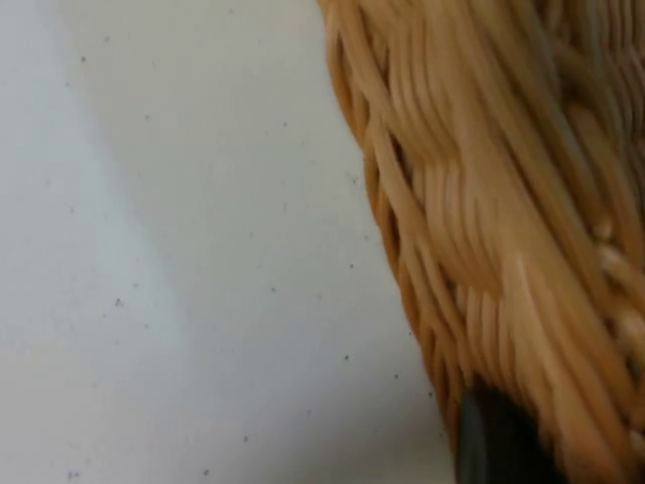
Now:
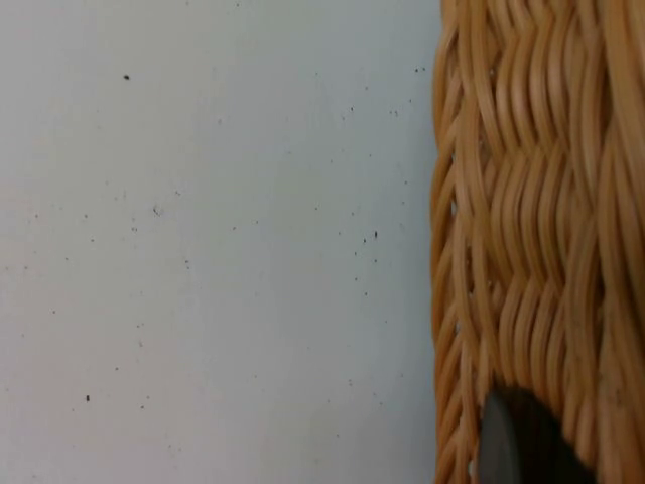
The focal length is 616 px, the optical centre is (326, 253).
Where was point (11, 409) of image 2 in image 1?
out of view
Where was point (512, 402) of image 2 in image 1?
on the gripper
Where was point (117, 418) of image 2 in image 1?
out of view
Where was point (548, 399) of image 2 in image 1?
on the gripper
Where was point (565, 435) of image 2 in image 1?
on the gripper
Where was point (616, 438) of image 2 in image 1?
on the gripper
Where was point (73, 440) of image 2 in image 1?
out of view
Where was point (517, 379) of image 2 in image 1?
on the gripper
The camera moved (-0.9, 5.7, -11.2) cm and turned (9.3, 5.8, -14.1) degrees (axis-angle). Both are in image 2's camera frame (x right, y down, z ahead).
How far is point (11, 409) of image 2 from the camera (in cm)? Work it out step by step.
Same point in image 1: out of view, so can't triangulate
Depth ≈ 18.8 cm
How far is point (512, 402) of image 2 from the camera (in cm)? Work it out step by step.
Same point in image 1: it moves with the camera, so can't triangulate
Depth ≈ 10.7 cm
